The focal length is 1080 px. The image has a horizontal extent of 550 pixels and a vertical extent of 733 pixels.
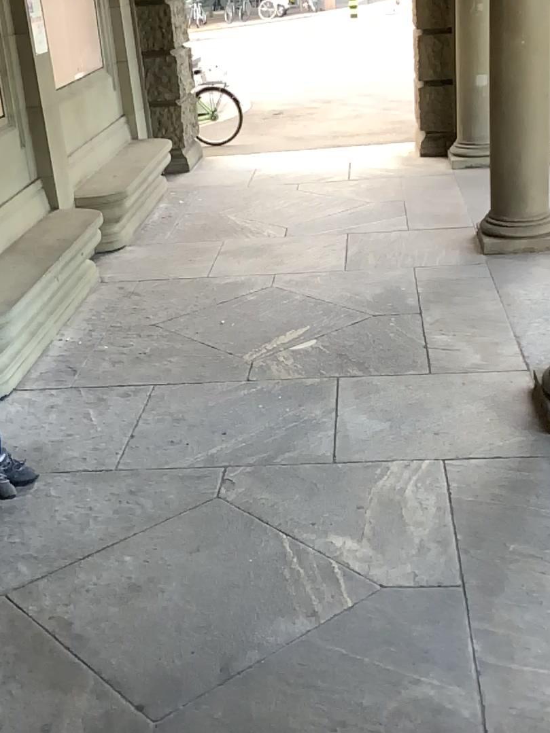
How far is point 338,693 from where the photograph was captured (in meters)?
3.40

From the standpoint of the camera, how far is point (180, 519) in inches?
175

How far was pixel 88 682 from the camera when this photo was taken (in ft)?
11.6

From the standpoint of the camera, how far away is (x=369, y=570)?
4.02 meters

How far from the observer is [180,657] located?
3617mm

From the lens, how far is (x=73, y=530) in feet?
14.6

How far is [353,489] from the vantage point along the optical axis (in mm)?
4565
